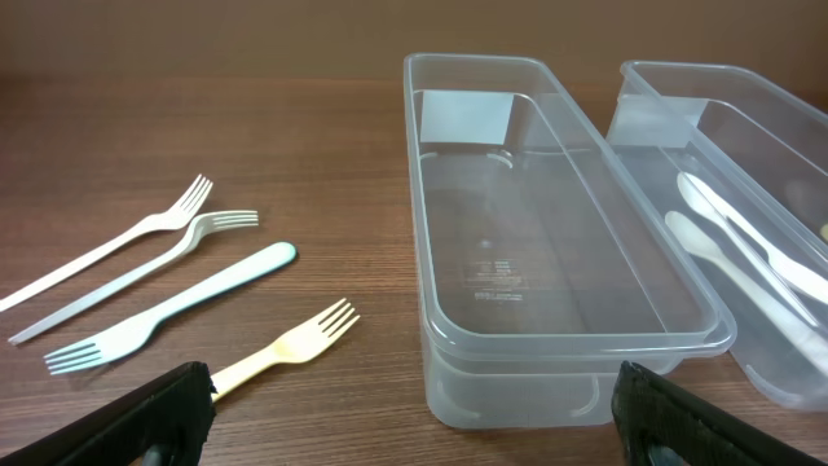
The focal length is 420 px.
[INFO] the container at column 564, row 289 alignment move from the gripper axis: right 4 inches, down 4 inches
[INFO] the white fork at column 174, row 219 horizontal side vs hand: left
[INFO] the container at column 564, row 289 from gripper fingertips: 10 inches
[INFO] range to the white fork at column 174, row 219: 13 inches
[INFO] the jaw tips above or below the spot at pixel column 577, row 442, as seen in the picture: above
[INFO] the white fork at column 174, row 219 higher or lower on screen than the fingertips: higher
